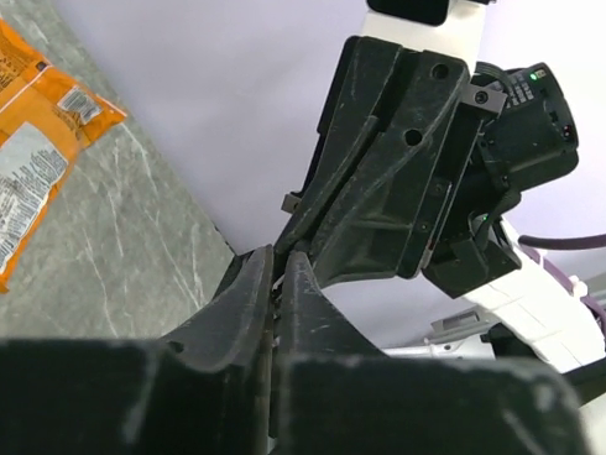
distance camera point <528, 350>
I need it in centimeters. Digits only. 49.0
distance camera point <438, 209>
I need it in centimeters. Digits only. 22.3
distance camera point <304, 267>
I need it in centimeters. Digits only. 12.6
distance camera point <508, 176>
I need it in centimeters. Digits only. 29.2
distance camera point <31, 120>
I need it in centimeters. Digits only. 47.4
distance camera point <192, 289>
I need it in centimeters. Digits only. 66.0
